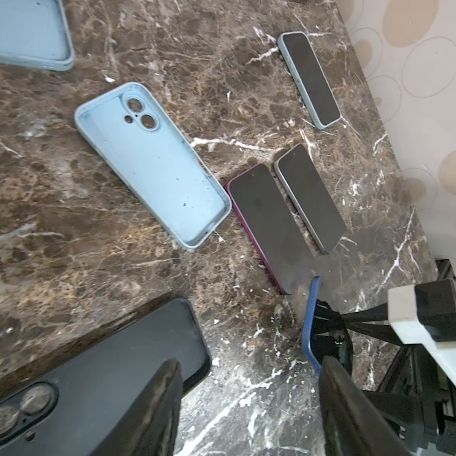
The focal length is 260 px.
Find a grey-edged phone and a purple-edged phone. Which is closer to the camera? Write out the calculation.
Grey-edged phone: pixel (299, 176), depth ~ 35.4 cm
Purple-edged phone: pixel (258, 203), depth ~ 30.3 cm
Compare the depths: 30.3 < 35.4
Closer to the camera: purple-edged phone
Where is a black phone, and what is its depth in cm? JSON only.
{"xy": [64, 412], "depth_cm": 17.7}
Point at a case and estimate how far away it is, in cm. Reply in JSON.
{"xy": [152, 159], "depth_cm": 24.6}
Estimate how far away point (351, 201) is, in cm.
43.5
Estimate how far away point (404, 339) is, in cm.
19.0
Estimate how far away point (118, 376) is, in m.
0.199
